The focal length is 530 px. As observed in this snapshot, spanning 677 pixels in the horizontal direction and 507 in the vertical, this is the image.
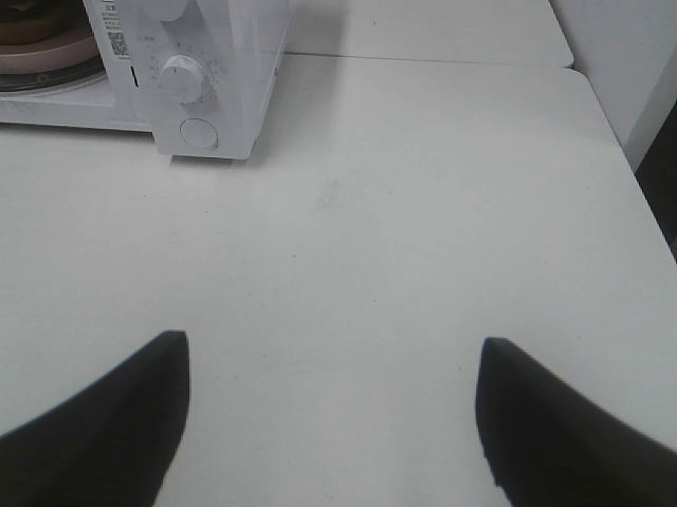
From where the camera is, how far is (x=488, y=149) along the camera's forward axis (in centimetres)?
56.6

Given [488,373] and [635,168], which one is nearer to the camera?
[488,373]

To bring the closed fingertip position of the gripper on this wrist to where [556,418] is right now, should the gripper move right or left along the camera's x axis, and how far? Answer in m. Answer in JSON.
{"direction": "right", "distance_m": 0.037}

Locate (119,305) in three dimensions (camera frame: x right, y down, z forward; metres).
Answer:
(-0.176, 0.057, 0.427)

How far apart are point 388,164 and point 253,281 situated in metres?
0.20

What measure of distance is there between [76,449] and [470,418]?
335 millimetres

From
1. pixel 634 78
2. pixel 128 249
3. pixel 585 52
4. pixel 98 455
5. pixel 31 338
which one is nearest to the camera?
pixel 98 455

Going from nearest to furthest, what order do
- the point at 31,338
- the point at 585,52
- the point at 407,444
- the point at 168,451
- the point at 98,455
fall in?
the point at 98,455, the point at 168,451, the point at 407,444, the point at 31,338, the point at 585,52

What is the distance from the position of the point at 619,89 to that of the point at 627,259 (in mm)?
231

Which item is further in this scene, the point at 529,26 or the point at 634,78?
the point at 529,26

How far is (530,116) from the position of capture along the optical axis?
1.991 ft

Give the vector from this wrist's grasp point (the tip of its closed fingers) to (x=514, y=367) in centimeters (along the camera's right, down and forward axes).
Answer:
(3.5, -0.5, -1.3)

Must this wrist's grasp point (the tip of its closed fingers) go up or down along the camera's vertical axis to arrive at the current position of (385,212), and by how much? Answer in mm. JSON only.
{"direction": "up", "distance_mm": 52}

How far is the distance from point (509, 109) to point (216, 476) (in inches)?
19.39

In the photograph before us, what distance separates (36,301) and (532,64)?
615 millimetres

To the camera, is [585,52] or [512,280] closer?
[512,280]

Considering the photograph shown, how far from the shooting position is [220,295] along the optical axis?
43.4 cm

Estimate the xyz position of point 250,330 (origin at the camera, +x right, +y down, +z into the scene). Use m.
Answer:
(-0.069, 0.074, 0.411)

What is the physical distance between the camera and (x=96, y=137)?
57.2cm

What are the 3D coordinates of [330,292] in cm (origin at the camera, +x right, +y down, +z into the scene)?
(-0.7, 4.7, 43.5)

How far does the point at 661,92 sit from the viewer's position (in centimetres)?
52.7

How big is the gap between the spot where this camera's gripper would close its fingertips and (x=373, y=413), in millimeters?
262

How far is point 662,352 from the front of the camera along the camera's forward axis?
401 mm

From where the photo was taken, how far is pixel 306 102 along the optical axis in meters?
0.62

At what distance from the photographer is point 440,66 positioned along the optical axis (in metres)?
0.68

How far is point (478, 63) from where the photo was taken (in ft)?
2.24

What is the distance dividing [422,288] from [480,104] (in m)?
0.29
